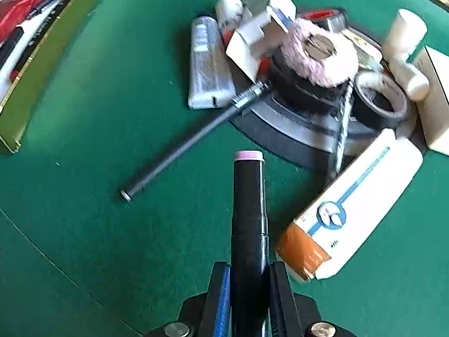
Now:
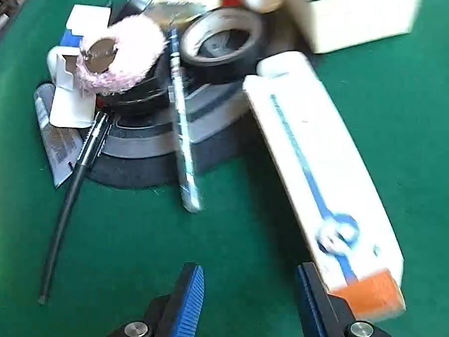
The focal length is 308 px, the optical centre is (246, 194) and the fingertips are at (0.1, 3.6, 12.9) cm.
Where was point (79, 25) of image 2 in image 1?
[280, 3]
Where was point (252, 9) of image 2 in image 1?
[406, 92]
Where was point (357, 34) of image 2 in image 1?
out of view
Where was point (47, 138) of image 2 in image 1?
[199, 63]
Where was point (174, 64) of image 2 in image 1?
[348, 90]
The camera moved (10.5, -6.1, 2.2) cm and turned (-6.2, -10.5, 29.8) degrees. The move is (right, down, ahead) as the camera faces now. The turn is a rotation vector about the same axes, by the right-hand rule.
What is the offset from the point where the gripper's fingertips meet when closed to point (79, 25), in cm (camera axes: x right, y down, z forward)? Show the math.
In image 1: (280, 3)
Lens distortion: too large to triangulate
Depth by eye ≈ 18.8 cm
Right of the camera ≈ -13.1 cm
Down from the camera ≈ -13.2 cm
From the fingertips = (right, down, depth) − fingertips = (-13.1, -13.2, 18.8) − (0.1, 3.6, 12.9) = (-13.2, -16.8, 5.9) cm
Would closing now pinch that exact spot? no
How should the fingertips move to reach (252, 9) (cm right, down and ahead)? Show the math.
In image 1: (406, 92)
Lens distortion: too large to triangulate
Depth by eye ≈ 17.8 cm
Right of the camera ≈ 0.4 cm
Down from the camera ≈ -12.3 cm
From the fingertips = (right, down, depth) − fingertips = (0.4, -12.3, 17.8) − (0.1, 3.6, 12.9) = (0.3, -15.9, 4.9) cm
Would closing now pinch that exact spot? no
